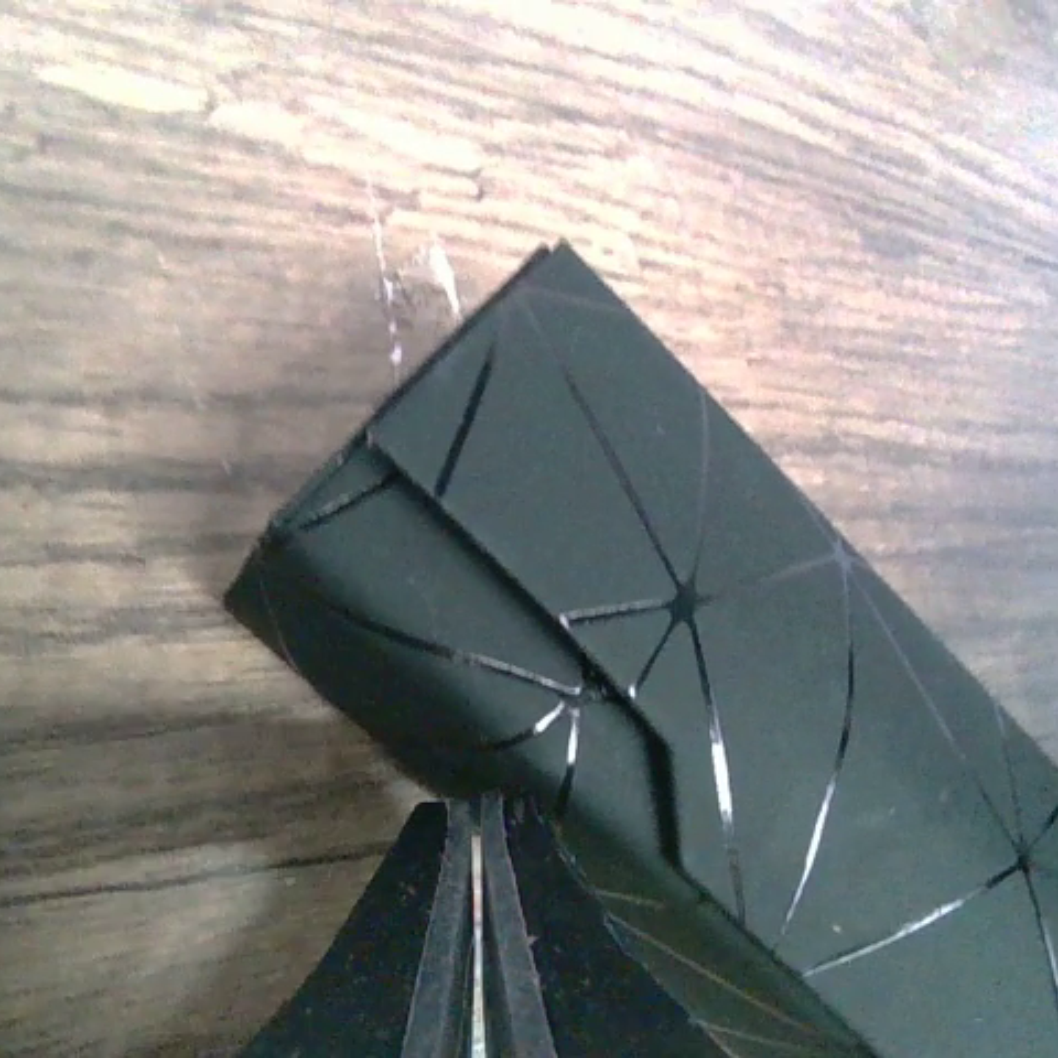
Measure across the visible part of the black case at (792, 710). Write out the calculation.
Real span: about 5.3 cm
Opposite edges: (606, 898), (902, 601)
Span in the image = sqrt((902 - 606)^2 + (898 - 601)^2) = 419 px
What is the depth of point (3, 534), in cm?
9.5
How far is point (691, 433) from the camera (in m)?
0.100
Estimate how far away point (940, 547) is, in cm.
17.6
